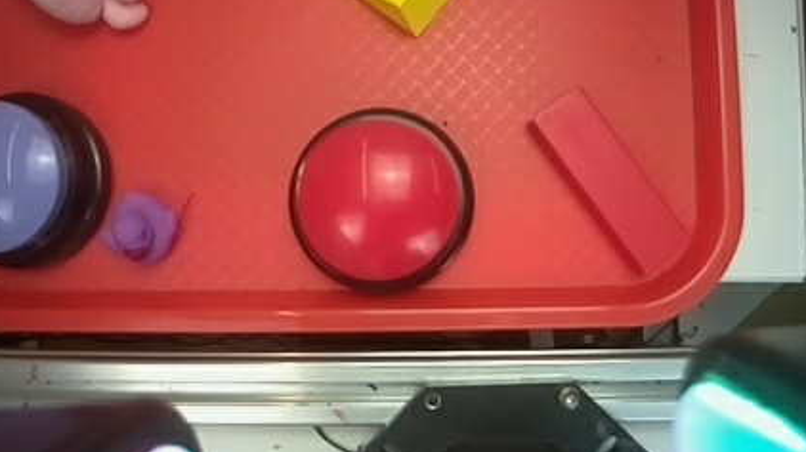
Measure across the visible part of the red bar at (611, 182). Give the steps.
Actual span ≈ 10.0 cm
Edge pixels: (553, 105), (671, 262)
Span in the image = √((671 − 553)² + (262 − 105)²) = 196 px
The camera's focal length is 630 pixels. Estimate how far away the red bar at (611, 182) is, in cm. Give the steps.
Depth = focal length × actual span ÷ span in the image = 630 × 10.0 ÷ 196 = 32.1 cm
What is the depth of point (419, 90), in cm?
32.3
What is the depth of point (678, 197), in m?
0.326
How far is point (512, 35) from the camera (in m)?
0.328
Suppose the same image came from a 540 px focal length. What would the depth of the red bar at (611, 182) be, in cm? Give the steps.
Depth = focal length × actual span ÷ span in the image = 540 × 10.0 ÷ 196 = 27.6 cm
